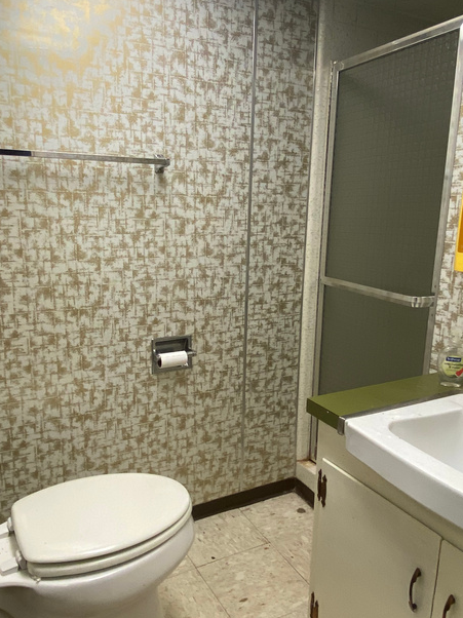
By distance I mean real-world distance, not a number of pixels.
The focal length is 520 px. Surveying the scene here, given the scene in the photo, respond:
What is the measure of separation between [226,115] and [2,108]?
2.48 ft

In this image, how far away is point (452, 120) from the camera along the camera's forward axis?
1.53m

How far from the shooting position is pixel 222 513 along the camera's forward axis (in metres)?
2.16

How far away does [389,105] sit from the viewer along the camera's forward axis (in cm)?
179

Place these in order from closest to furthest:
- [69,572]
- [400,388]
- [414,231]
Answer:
[69,572]
[400,388]
[414,231]

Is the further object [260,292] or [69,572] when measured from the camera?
[260,292]

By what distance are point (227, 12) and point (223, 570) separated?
1.97 m

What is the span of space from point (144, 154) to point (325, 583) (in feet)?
4.67

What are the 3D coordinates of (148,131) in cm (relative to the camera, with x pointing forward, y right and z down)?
(175, -28, -60)

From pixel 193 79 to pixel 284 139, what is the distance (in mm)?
423

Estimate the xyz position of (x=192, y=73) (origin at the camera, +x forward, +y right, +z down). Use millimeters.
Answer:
(1796, -135, -809)

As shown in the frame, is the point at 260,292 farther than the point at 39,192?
Yes

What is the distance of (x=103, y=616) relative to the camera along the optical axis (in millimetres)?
1233

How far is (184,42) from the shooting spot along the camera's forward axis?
1.76 meters

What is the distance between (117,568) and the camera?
120 cm

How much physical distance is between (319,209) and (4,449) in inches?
58.3

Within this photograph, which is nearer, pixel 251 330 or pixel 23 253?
pixel 23 253

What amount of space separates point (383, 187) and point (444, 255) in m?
0.39

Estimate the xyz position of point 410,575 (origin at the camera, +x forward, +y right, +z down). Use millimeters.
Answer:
(1082, 378, 564)

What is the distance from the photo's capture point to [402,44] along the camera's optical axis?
1691 millimetres

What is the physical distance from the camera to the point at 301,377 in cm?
225

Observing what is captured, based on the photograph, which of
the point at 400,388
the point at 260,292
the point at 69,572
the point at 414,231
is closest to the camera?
the point at 69,572

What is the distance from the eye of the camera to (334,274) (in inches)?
82.4
